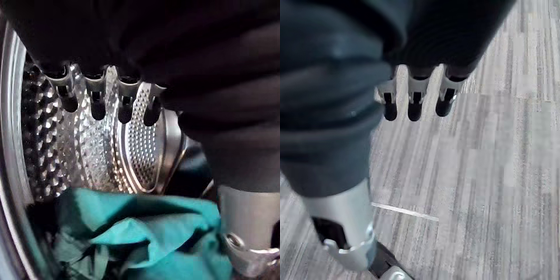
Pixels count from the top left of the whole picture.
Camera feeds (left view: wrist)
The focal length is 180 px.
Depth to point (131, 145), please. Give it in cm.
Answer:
50
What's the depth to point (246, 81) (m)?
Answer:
0.05
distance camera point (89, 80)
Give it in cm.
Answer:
14
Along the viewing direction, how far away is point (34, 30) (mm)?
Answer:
69
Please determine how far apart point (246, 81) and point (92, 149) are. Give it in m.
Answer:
0.37
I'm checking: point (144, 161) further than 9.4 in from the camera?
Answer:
Yes.
